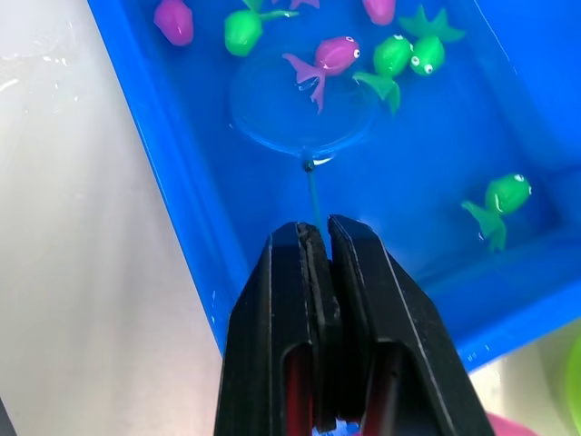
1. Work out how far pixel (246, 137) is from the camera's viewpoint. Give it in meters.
about 0.167 m
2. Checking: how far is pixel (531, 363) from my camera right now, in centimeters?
about 16.8 cm
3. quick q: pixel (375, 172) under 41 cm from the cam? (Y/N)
Y
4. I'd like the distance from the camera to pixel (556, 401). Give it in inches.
about 6.8 in
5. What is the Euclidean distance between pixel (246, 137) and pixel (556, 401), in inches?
about 7.8 in
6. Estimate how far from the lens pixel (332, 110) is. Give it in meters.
about 0.175 m
